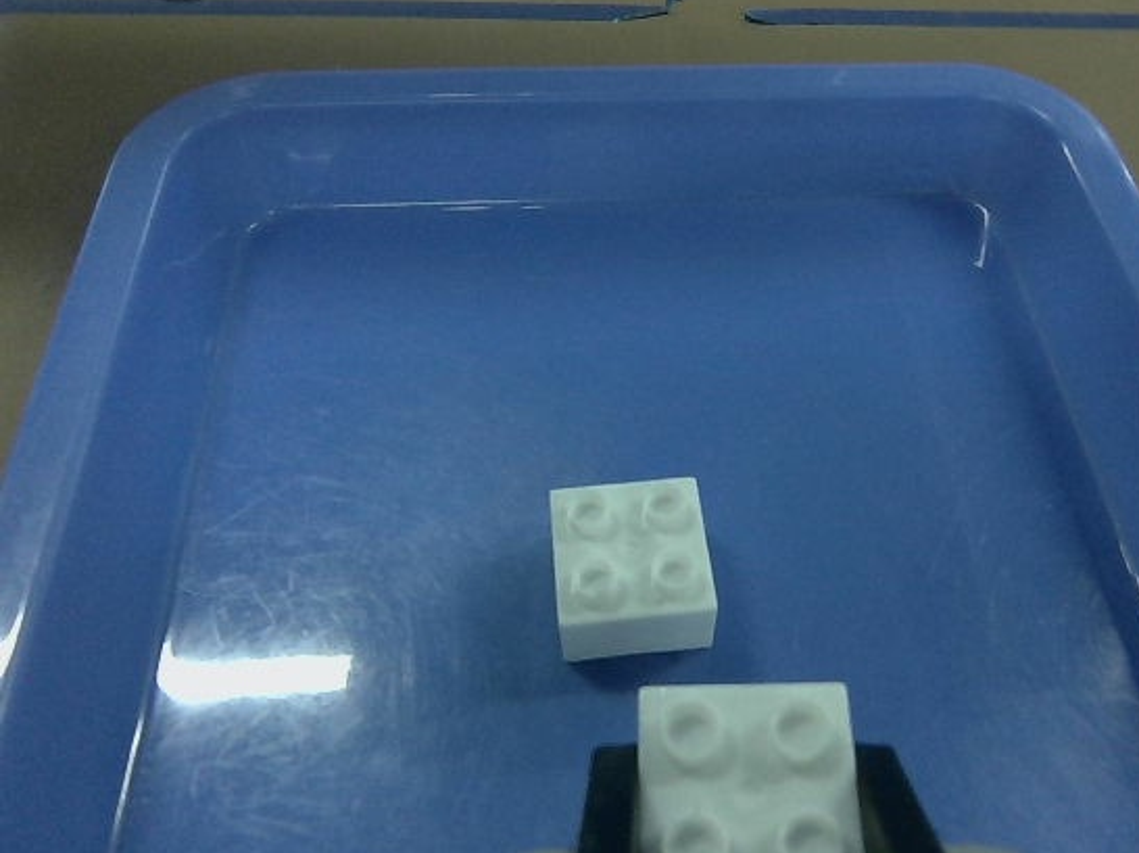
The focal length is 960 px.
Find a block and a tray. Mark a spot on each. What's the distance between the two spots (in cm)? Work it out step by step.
Block: at (628, 541), depth ~ 20.0 cm
Tray: at (378, 309), depth ~ 25.9 cm
Gap in the image plane ~ 9.0 cm
Depth gap = 25.9 - 20.0 = 5.9 cm
Straight-line distance = sqrt(gap in the image plane**2 + depth gap**2) = sqrt(9.0**2 + 5.9**2) = 10.8 cm
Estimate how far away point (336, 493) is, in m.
0.227
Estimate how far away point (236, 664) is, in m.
0.202
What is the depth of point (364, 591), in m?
0.213
